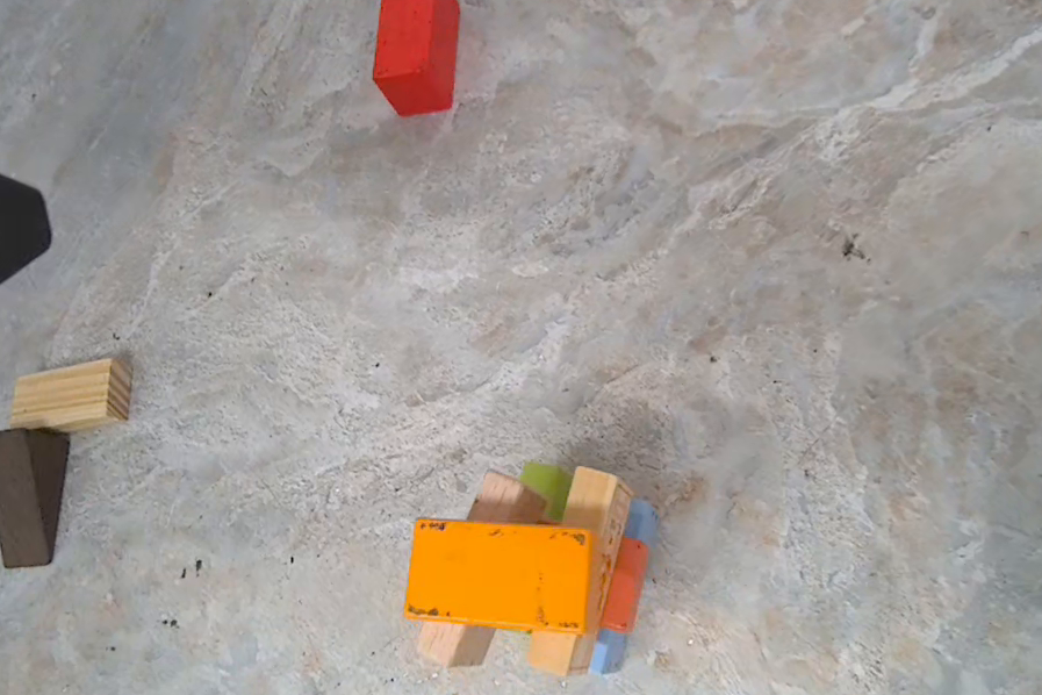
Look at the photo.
Work out how long the orange painted block at x=488, y=574 is.

2.3 inches.

Depth comparison between the orange painted block at x=488, y=574 and the red block at x=418, y=22: which is farther?

The red block.

